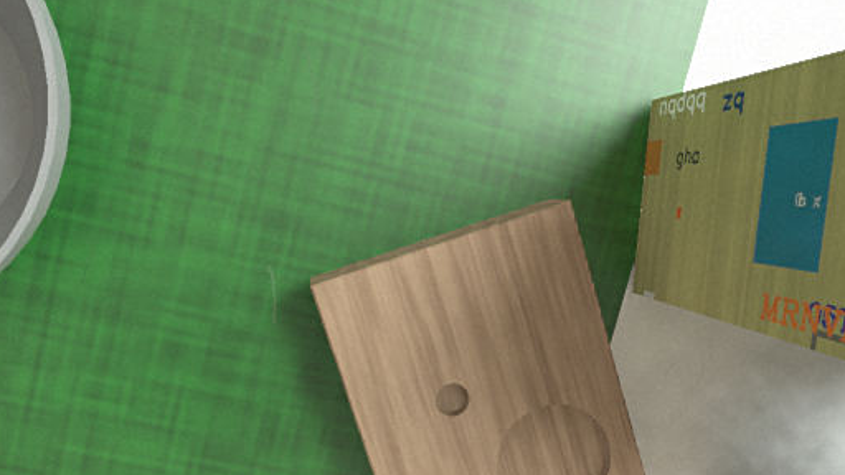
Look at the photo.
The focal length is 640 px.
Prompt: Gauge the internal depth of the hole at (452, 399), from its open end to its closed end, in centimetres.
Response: ~0.3 centimetres

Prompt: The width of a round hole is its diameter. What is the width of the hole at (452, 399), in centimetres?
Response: ~0.8 centimetres

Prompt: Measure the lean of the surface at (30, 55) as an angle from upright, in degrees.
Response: ~43 deg

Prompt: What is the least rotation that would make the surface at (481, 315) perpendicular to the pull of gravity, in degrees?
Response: ~0 deg

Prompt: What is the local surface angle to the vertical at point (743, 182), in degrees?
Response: ~0 deg

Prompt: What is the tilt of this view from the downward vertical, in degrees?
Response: ~11 deg

